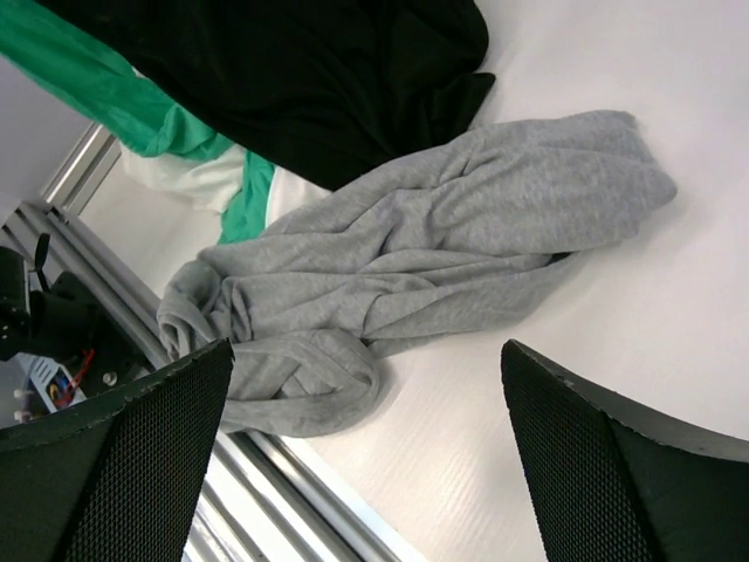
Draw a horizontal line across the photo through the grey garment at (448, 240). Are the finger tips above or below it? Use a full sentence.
In the photo, the finger tips are below the grey garment at (448, 240).
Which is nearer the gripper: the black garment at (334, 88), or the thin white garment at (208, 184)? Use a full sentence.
From the fingertips, the nearer of the black garment at (334, 88) and the thin white garment at (208, 184) is the black garment.
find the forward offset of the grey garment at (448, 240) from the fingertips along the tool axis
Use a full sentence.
Along where the gripper points, the separation between its tips and the grey garment at (448, 240) is 6.2 inches.
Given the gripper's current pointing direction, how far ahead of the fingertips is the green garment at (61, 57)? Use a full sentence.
Along where the gripper points, the separation between its tips and the green garment at (61, 57) is 12.5 inches.
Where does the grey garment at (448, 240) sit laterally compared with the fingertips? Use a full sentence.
The left/right displacement of the grey garment at (448, 240) relative to the tool tip is 2.3 inches right.
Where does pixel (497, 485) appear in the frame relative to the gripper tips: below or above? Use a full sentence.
In the frame, pixel (497, 485) is below the gripper tips.
